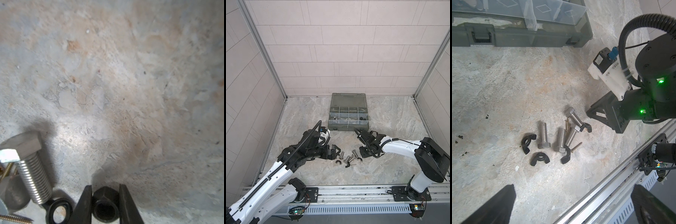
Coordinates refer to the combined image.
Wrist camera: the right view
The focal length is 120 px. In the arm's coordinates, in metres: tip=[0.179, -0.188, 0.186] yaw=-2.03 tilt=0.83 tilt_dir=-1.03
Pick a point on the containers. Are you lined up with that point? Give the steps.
Containers: pixel (542, 8)
Where the gripper would land if lowered vertically: (524, 164)
Offset right in the picture: about 0.007 m
Offset up in the picture: about 0.308 m
Picture right, in the arm's axes = (cos(yaw), sin(yaw)) = (cos(-2.03), sin(-2.03)) = (-0.443, -0.896)
Picture up, in the arm's axes = (-sin(yaw), cos(yaw)) = (0.896, -0.443)
Move = offset right * picture right + offset up * picture up = 0.007 * (-0.443, -0.896) + 0.308 * (0.896, -0.443) = (0.273, -0.143) m
Goal = tip + move = (0.179, -0.188) + (0.273, -0.143) = (0.452, -0.331) m
Length of the move = sqrt(0.273^2 + (-0.143)^2) = 0.308 m
Lined up (within 0.02 m)? 0.308 >= 0.02, so no
